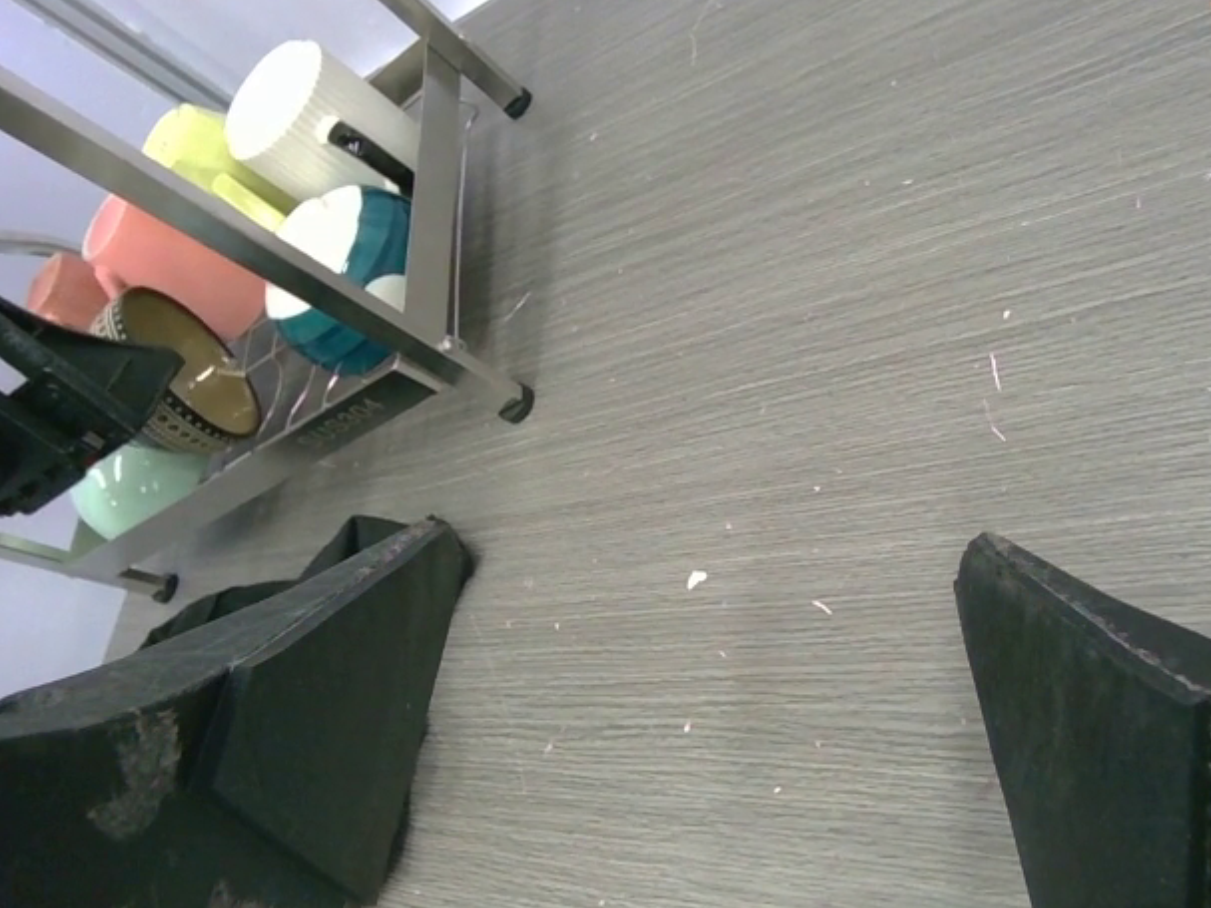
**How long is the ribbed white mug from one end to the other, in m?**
0.116 m

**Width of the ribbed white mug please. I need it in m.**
0.079 m

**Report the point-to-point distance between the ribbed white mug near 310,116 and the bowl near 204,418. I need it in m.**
0.199 m

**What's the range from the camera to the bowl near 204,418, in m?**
0.540 m

